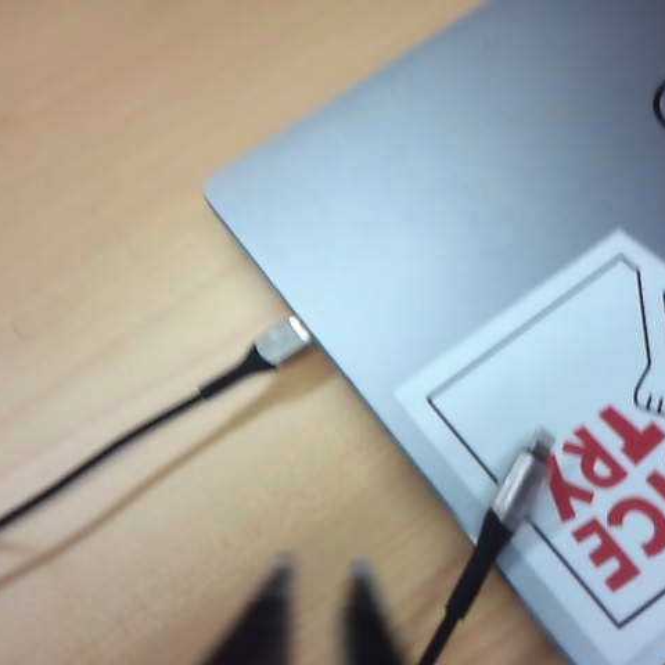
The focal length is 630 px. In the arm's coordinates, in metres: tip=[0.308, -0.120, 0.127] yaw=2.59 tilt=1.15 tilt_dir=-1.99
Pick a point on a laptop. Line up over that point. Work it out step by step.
Laptop: pixel (542, 225)
Where the gripper would land: below the picture
Offset right in the picture ~ 0.045 m
Offset up in the picture ~ 0.129 m
Picture right, in the arm's axes = (cos(yaw), sin(yaw)) = (cos(2.59), sin(2.59)) = (-0.852, 0.524)
Picture up, in the arm's axes = (-sin(yaw), cos(yaw)) = (-0.524, -0.852)
Move = offset right * picture right + offset up * picture up = 0.045 * (-0.852, 0.524) + 0.129 * (-0.524, -0.852) = (-0.106, -0.086) m
New position = tip + move = (0.308, -0.120) + (-0.106, -0.086) = (0.202, -0.206) m
Length of the move = sqrt((-0.106)**2 + (-0.086)**2) = 0.136 m
Already lined up (within 0.02 m)? 0.136 >= 0.02, so no
